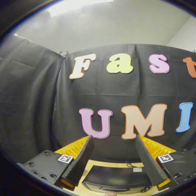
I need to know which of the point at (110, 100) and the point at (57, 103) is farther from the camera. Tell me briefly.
The point at (57, 103) is more distant.

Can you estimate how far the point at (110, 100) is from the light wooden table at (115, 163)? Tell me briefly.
Roughly 67.6 cm.

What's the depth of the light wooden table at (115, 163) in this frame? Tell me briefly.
I'd say 58.6 cm.

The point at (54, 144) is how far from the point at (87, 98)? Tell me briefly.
~72.1 cm

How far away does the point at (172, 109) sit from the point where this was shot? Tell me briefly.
52.4 cm from the camera.

